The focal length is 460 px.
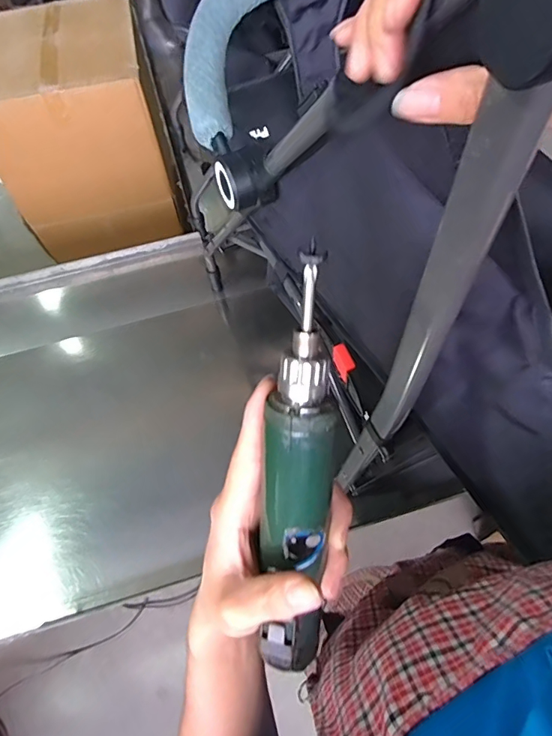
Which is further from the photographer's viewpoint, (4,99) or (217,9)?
(4,99)

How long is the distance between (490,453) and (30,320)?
1.38 meters

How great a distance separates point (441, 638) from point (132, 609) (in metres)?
1.26

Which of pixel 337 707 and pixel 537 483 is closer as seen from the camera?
pixel 337 707

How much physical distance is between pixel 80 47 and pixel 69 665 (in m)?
1.96

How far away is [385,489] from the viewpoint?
74.7cm

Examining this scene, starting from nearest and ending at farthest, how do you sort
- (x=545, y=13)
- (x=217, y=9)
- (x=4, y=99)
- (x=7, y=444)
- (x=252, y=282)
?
(x=545, y=13) < (x=217, y=9) < (x=7, y=444) < (x=252, y=282) < (x=4, y=99)

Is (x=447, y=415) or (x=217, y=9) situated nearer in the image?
(x=447, y=415)

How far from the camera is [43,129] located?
1.53 metres

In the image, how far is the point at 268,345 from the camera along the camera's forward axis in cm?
113.0

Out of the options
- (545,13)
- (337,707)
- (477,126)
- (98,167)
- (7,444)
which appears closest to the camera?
(545,13)

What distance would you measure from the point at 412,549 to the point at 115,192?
1.63m

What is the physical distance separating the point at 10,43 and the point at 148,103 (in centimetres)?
56.3

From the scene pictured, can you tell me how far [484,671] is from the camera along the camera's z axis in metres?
0.24

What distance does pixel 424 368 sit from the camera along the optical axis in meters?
0.31

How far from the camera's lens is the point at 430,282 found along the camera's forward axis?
0.868 feet

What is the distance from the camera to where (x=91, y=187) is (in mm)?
1745

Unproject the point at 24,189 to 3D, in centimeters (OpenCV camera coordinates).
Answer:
(-93.4, -66.4, 171.0)

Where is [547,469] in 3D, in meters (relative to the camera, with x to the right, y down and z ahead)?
(0.194, 0.072, 0.328)

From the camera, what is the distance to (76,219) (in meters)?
1.82

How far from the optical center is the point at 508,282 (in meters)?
0.28

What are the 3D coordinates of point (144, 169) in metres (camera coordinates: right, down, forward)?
(-0.502, -0.757, 1.758)

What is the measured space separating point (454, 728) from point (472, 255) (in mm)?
232
